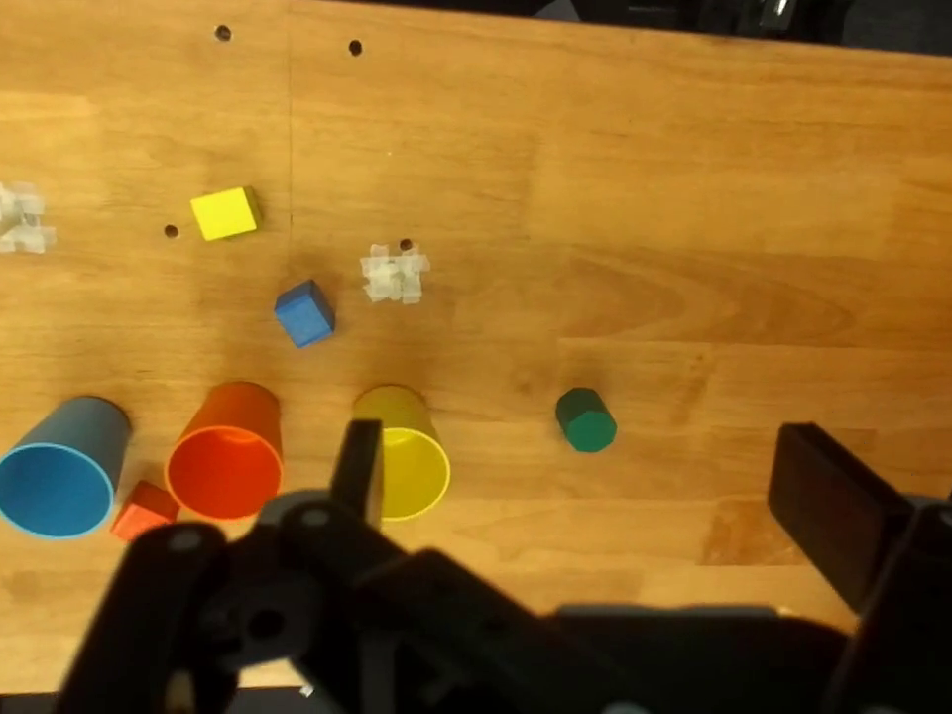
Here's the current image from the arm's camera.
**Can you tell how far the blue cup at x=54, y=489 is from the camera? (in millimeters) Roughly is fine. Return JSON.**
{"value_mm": 516}

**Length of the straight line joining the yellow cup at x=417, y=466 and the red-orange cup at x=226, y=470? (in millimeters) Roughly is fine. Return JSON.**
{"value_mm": 141}

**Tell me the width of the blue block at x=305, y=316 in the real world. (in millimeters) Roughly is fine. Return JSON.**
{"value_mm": 36}

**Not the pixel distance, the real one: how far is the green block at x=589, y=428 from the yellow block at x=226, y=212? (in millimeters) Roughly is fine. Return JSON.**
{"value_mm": 300}

